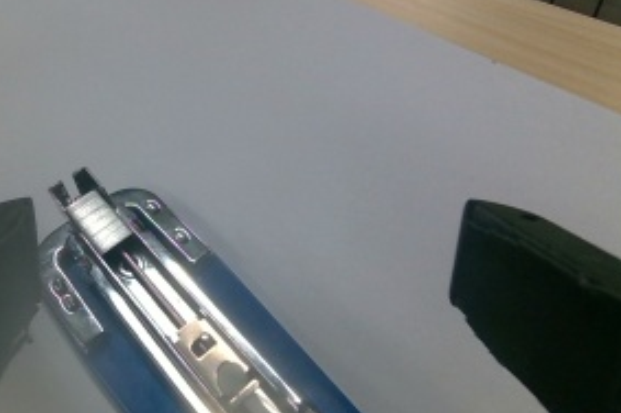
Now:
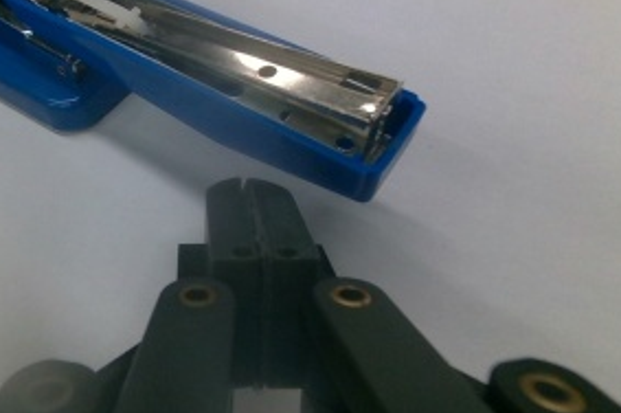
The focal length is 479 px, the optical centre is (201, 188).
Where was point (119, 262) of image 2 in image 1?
out of view
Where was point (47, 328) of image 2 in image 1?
out of view
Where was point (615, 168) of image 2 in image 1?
out of view
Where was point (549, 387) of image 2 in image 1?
on the gripper
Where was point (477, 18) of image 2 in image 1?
out of view
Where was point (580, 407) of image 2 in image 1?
on the gripper
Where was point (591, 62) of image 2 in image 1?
out of view
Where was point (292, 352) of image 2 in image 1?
out of view
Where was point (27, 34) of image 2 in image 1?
out of view
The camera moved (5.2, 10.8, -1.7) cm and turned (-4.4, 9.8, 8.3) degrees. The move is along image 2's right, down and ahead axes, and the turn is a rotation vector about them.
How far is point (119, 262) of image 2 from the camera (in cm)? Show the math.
Match in image 1: out of view, so can't triangulate
Depth: about 12.0 cm
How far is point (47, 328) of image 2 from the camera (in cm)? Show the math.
Match in image 1: out of view, so can't triangulate
Depth: about 11.2 cm
